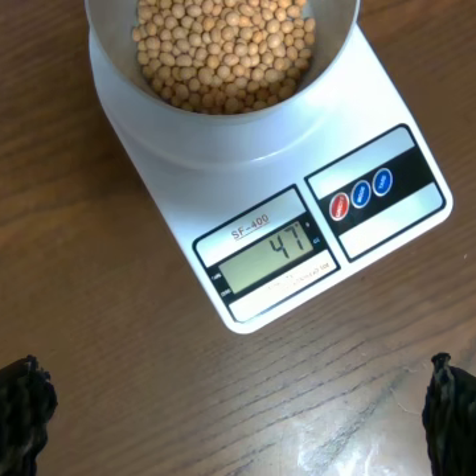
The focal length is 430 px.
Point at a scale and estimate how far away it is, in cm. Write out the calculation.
Location: (284, 217)
Edges: (151, 193), (381, 65)
Apparent span = sqrt((381 - 151)^2 + (193 - 65)^2) = 263 px
Physical span ≈ 15.1 cm
Depth = focal length * physical span / apparent span = 430 * 15.1 / 263 = 24.7 cm
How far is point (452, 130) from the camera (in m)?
0.27
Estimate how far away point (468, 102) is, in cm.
26.9
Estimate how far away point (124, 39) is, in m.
0.21
